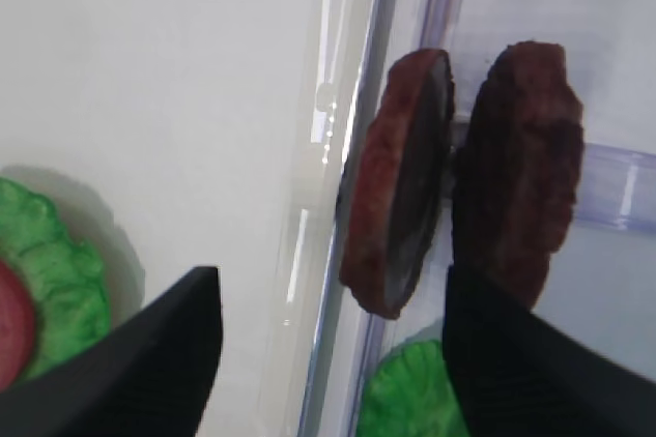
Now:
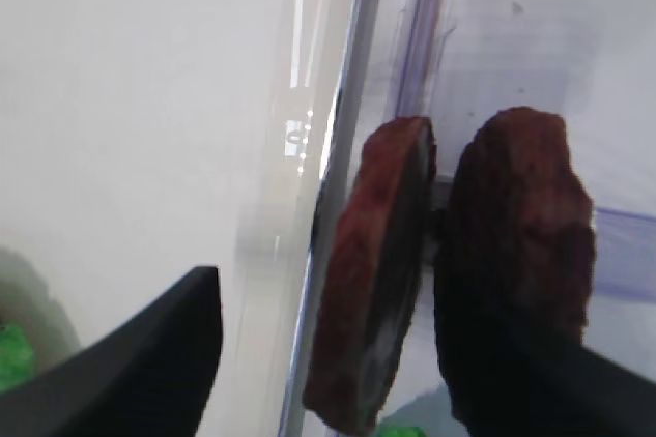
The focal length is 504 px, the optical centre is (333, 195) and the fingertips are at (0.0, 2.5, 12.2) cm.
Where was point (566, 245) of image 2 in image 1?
[557, 138]
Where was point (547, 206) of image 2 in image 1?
[542, 106]
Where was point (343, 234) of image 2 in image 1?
[372, 136]
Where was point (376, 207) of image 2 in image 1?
[400, 113]
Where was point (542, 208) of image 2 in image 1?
[538, 108]
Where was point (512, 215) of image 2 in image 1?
[514, 123]
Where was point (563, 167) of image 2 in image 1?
[559, 80]
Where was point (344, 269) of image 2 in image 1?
[372, 163]
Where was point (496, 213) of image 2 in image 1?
[503, 127]
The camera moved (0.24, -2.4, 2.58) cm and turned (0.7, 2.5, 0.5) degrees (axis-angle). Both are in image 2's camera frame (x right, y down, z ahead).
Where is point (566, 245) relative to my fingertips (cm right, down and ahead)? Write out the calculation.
Match in image 1: (557, 138)
Lens distortion: small
Without the rotation = (557, 138) rotated by (-0.7, -2.5, -0.5) degrees = (530, 143)
Shift in y = 143 - 245 = -102 px
Pixels from centre = 143 - 195 = -52 px
Depth = (focal length * move down - pixels from centre * move ahead) / shift = (504 * (-2.4) - (-52) * 2.58) / (-102) = (-1209.6 - (-134.16)) / (-102) = -1075.44 / (-102) = 10.5 cm
Right of the camera = (x - centre x) * depth / focal length = (566 - 333) * 10.5 / 504 = 4.9 cm
Down from the camera = (y - centre y) * depth / focal length = (245 - 195) * 10.5 / 504 = 1.0 cm
From the fingertips = (right, down, depth) - fingertips = (4.9, 1.0, 10.5) - (0.0, 2.5, 12.2) = (4.9, -1.5, -1.7) cm
Is that point where the fingertips would close? no
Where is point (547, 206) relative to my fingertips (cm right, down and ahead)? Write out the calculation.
Match in image 1: (542, 106)
Lens distortion: small
Without the rotation = (542, 106) rotated by (-0.7, -2.5, -0.5) degrees = (516, 112)
Shift in y = 112 - 206 = -94 px
Pixels from centre = 112 - 195 = -83 px
Depth = (focal length * move down - pixels from centre * move ahead) / shift = (504 * (-2.4) - (-83) * 2.58) / (-94) = (-1209.6 - (-214.14)) / (-94) = -995.46 / (-94) = 10.6 cm
Right of the camera = (x - centre x) * depth / focal length = (547 - 333) * 10.6 / 504 = 4.5 cm
Down from the camera = (y - centre y) * depth / focal length = (206 - 195) * 10.6 / 504 = 0.2 cm
From the fingertips = (right, down, depth) - fingertips = (4.5, 0.2, 10.6) - (0.0, 2.5, 12.2) = (4.5, -2.3, -1.6) cm
Is that point where the fingertips would close? no
